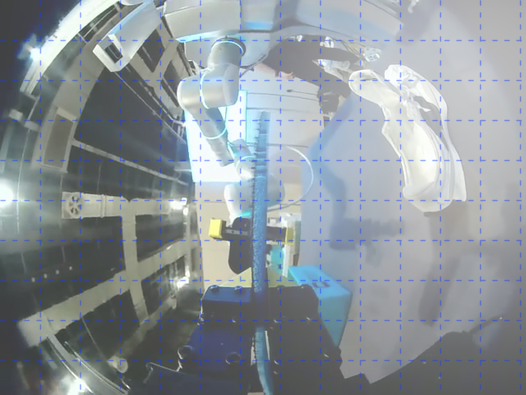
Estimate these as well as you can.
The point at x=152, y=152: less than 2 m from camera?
No
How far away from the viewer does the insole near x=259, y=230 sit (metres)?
Approximately 0.09 m
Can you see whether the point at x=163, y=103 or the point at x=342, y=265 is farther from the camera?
The point at x=163, y=103
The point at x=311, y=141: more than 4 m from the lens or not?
No
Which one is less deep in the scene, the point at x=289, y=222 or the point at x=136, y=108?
The point at x=289, y=222
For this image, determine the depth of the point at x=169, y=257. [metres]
Approximately 4.72 m
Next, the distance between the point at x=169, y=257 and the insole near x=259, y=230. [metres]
Approximately 5.73 m
